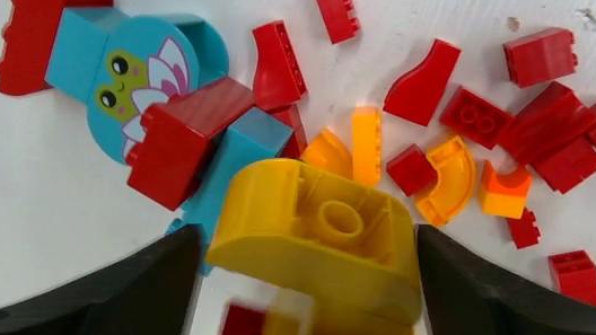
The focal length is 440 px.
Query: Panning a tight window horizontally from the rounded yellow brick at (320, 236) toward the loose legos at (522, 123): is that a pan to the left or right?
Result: Right
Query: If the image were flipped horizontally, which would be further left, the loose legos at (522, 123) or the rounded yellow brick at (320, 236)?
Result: The loose legos
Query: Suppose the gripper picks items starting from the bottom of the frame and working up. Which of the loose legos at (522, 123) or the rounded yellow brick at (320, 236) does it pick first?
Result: The rounded yellow brick
